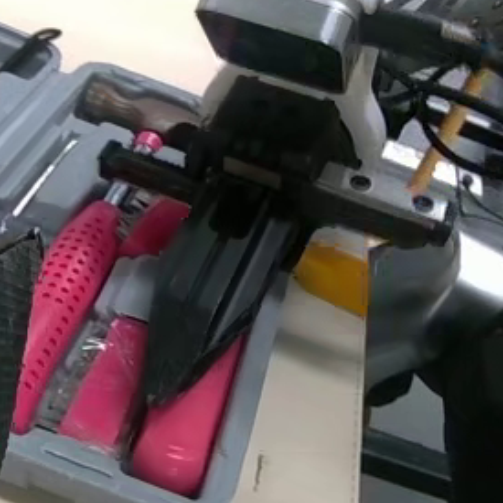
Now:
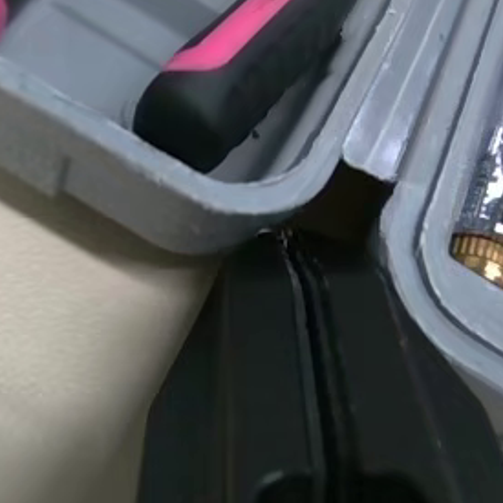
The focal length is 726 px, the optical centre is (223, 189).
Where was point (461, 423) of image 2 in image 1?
on the gripper
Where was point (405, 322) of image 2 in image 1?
on the gripper
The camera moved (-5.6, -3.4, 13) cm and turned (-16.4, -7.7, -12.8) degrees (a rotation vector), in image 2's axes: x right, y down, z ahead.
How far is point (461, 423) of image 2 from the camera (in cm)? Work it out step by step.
Match in image 1: it moves with the camera, so can't triangulate
Depth by eye ≈ 6.0 cm
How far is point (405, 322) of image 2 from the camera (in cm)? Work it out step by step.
Match in image 1: it moves with the camera, so can't triangulate
Depth by eye ≈ 6.8 cm
